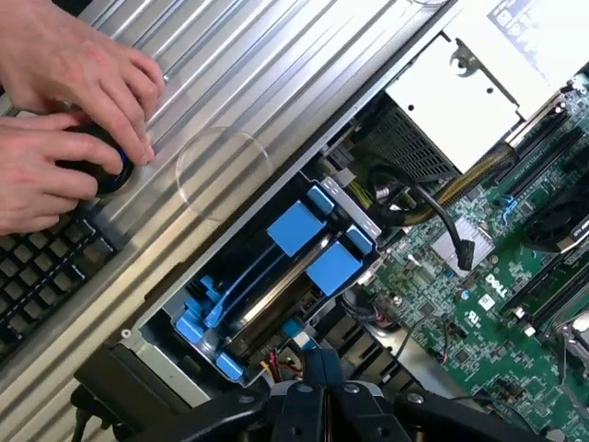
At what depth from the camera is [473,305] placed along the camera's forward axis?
35.1cm

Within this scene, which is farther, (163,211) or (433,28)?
(163,211)

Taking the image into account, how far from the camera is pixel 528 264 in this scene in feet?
1.146

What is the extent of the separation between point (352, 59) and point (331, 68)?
0.023 metres

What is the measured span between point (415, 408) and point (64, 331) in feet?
1.269

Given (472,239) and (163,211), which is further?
(163,211)

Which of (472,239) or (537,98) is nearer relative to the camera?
(537,98)

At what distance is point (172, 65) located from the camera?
0.358 meters

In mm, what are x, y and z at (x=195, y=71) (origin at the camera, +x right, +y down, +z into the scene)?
(-98, -153, 359)

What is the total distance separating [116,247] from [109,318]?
0.078m

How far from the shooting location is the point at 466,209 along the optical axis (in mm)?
345

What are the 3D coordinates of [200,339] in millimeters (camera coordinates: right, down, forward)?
(-53, 65, 205)

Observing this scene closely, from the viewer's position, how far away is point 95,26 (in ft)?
1.157

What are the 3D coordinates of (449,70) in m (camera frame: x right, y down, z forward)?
(0.083, -0.082, 0.191)

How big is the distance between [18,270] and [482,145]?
0.392 metres

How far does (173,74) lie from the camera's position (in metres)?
0.358

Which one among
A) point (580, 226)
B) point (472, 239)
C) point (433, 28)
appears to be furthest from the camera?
point (472, 239)

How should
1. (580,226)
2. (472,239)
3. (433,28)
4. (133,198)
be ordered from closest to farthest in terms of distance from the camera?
(433,28)
(580,226)
(472,239)
(133,198)

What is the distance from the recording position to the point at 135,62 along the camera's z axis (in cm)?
30.5

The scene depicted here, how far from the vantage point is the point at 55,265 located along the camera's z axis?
0.335 metres

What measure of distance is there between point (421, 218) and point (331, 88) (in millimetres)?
171

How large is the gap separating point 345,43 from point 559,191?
25.2 cm

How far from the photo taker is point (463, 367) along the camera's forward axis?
35.5 centimetres
